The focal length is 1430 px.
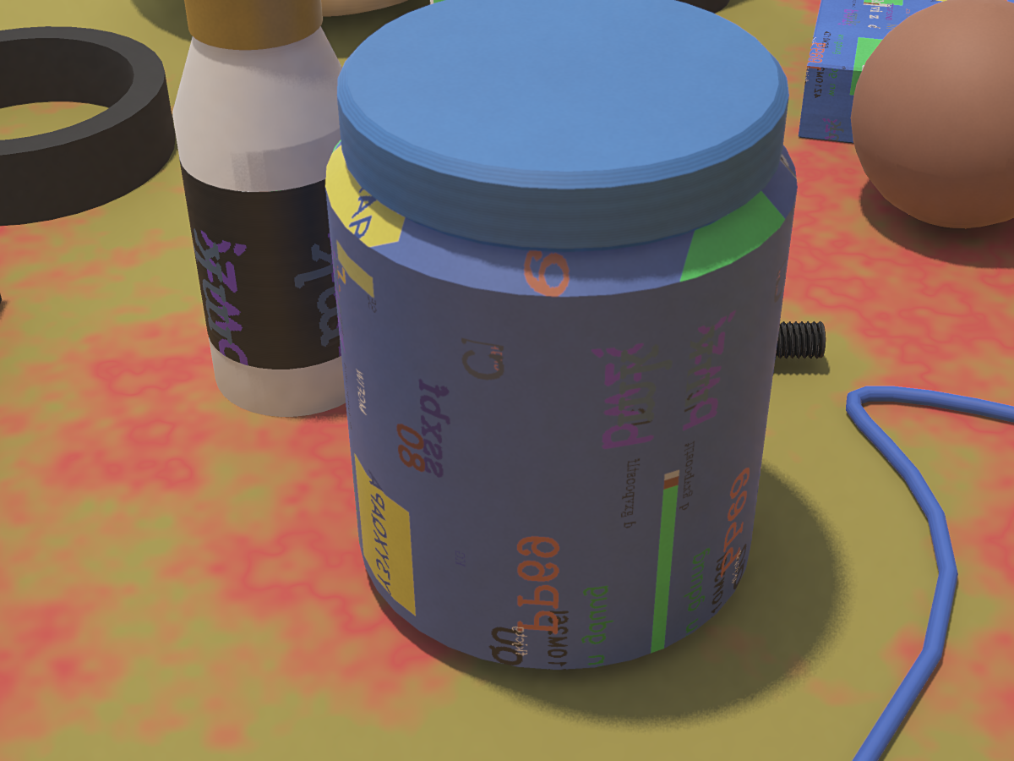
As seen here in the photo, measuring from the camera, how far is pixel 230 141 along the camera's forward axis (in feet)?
1.04

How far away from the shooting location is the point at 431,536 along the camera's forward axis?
0.908ft

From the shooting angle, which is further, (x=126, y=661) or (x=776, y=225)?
(x=126, y=661)

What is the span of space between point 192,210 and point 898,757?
0.649 feet

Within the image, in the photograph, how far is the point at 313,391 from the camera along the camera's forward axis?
0.36m

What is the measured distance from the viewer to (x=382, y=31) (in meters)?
0.27

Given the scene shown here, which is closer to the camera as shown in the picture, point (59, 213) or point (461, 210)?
point (461, 210)

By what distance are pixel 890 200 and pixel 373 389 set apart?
21.8cm

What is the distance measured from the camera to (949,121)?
0.39m

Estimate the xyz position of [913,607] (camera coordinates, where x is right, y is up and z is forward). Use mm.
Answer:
(88, -49, 309)

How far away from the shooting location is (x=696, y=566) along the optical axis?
0.28 meters

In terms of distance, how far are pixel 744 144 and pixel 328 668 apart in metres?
0.14

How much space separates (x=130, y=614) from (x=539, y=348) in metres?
0.12

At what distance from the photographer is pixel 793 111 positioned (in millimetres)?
498

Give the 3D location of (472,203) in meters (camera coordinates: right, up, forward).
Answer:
(-0.006, 0.029, 0.231)

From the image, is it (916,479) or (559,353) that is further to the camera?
(916,479)

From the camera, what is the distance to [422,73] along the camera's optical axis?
0.837 ft
